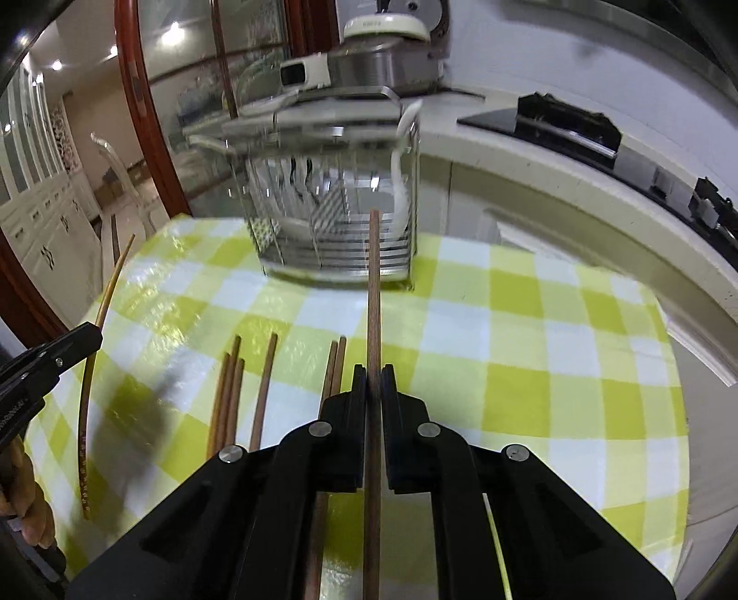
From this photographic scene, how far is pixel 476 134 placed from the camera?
32.3 centimetres

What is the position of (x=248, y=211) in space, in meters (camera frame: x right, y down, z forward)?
(-0.110, -0.083, 0.228)

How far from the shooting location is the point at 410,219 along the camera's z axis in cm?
21.2

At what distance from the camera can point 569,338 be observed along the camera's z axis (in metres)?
0.214

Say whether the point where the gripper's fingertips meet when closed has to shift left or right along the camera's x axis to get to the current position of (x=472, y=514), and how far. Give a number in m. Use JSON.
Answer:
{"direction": "right", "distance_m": 0.021}

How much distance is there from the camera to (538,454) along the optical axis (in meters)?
0.154

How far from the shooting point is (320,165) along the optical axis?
17.5 centimetres

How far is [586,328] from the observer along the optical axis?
8.59 inches

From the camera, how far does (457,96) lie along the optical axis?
2.091 ft

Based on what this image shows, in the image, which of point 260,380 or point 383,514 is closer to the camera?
point 383,514

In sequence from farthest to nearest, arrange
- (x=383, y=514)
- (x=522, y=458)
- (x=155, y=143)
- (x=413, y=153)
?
(x=155, y=143) → (x=413, y=153) → (x=383, y=514) → (x=522, y=458)

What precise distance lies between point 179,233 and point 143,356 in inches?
10.04

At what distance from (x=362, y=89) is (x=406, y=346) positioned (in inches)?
26.31

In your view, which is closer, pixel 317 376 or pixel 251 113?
pixel 317 376

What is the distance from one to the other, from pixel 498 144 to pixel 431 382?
303 mm

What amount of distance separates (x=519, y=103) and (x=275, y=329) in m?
0.554

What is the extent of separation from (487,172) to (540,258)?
5.69 inches

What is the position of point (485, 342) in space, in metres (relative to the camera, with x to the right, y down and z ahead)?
(0.095, 0.031, 0.221)

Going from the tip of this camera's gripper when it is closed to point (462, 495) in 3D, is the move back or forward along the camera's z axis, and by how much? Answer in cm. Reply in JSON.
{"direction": "back", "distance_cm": 7.6}

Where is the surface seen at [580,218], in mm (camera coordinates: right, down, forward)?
(266, -110, 277)

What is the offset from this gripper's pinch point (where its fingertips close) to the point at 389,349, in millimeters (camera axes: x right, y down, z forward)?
(13, -1, 95)

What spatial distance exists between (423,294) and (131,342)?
33.6 cm

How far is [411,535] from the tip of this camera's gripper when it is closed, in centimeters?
10.7

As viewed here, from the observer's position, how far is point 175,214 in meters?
0.823

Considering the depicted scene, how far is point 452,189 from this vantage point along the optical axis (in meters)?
0.405

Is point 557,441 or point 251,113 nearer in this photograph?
point 557,441

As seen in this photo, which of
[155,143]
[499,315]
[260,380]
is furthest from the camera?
[155,143]
